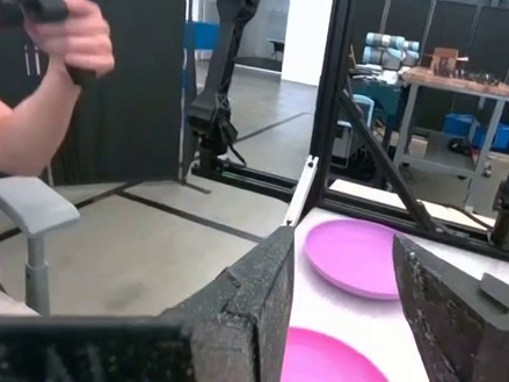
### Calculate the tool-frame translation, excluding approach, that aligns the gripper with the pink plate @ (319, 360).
right by 0.8 cm, down by 25.4 cm

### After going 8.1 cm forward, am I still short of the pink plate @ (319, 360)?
yes

